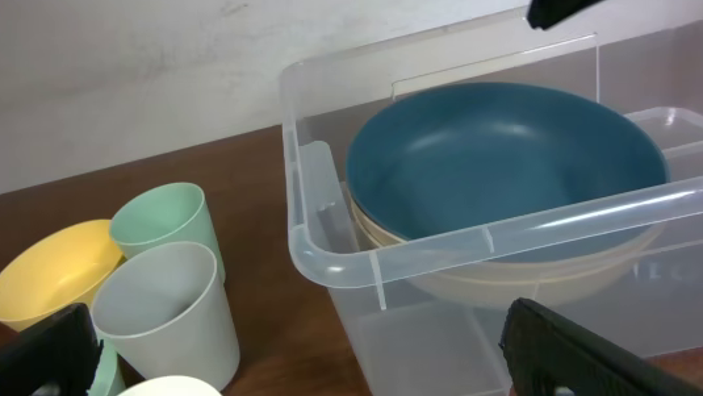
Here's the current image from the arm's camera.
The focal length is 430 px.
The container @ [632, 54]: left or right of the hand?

right

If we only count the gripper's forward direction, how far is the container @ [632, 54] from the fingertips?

33.0 centimetres

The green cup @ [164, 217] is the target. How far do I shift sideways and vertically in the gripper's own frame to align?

11.9 centimetres to the left and 12.1 centimetres down

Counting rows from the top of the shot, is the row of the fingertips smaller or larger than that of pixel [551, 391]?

smaller

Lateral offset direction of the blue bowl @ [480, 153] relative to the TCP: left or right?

right

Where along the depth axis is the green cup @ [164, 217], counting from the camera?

36.2 centimetres

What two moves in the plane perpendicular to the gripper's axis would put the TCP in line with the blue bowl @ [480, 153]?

15.3 centimetres to the right and 7.6 centimetres down

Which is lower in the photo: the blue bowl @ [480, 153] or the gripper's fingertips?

the gripper's fingertips

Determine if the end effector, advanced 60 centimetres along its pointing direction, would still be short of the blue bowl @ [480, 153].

no

